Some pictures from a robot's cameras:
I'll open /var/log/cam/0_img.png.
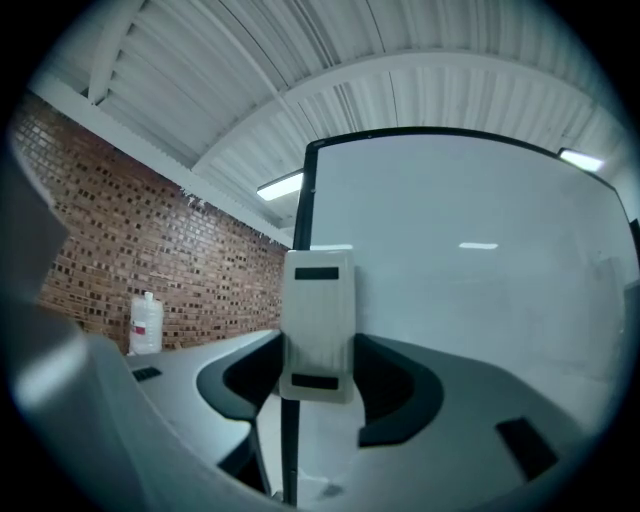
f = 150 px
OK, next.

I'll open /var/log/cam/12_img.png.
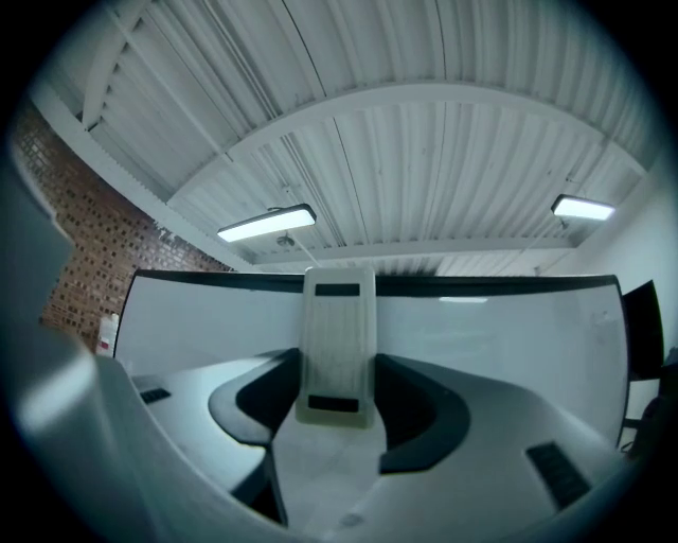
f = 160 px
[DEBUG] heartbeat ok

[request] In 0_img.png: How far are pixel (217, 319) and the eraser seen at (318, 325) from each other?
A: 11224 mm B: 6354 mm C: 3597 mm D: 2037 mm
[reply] D
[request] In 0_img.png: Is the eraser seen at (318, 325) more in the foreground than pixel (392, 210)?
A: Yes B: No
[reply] A
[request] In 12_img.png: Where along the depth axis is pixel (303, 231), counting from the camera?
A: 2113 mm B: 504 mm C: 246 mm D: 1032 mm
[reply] A
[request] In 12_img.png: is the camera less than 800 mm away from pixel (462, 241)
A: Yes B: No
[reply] B
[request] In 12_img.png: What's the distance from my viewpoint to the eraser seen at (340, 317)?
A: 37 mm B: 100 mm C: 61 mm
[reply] B
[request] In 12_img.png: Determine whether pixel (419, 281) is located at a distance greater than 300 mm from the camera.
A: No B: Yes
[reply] A
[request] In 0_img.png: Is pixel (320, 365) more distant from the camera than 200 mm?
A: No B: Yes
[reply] A
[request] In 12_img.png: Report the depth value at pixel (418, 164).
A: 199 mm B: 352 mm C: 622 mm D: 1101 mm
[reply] D
